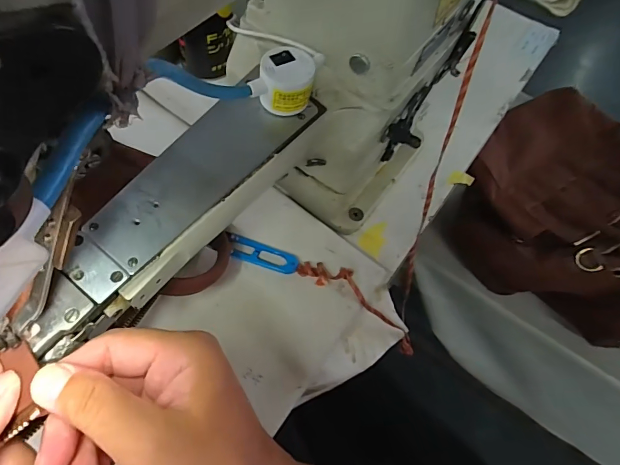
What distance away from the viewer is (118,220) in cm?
23.0

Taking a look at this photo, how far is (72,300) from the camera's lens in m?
0.205

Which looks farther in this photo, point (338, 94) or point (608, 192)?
point (608, 192)

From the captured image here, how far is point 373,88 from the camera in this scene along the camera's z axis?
287 mm

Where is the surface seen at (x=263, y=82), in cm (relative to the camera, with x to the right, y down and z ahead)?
(-3.1, -9.9, 25.8)

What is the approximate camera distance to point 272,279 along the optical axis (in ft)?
1.200

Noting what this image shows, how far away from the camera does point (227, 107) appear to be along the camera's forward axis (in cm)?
27.0

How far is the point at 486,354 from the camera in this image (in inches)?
30.38

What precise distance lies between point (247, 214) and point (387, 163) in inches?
6.51

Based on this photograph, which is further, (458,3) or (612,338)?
(612,338)

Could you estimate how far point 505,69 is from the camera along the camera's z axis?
1.801 feet

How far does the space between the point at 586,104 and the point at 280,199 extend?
1.832 ft

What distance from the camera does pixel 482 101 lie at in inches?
20.39

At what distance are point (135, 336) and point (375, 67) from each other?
8.82 inches

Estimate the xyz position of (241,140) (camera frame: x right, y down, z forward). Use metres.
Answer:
(-0.046, -0.061, 0.261)

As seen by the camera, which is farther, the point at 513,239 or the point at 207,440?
the point at 513,239

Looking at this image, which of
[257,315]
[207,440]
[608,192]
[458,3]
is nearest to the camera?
[207,440]

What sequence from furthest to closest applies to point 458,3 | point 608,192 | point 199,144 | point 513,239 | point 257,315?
point 608,192
point 513,239
point 257,315
point 458,3
point 199,144

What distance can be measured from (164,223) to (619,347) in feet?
2.122

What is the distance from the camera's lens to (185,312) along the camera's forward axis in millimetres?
344

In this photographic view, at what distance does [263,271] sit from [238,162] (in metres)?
0.137

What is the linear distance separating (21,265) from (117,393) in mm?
100

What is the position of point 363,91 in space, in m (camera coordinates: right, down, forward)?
(0.038, -0.103, 0.292)
